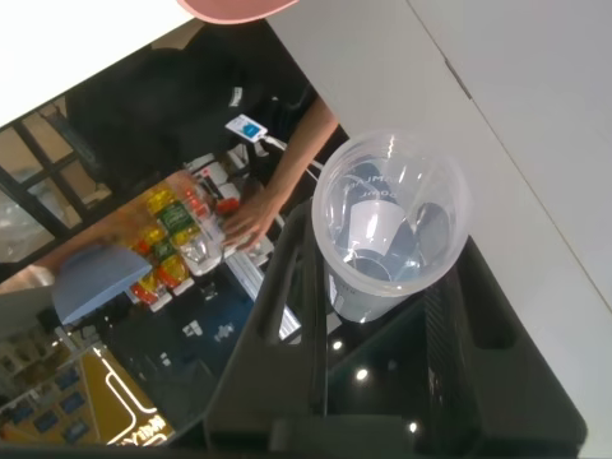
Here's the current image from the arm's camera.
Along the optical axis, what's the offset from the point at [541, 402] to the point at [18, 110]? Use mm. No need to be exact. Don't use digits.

two hundred fifty-three millimetres

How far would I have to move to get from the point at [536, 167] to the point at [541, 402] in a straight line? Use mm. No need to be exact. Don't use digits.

three hundred sixty-seven millimetres

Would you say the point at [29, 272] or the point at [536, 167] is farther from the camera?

the point at [29, 272]

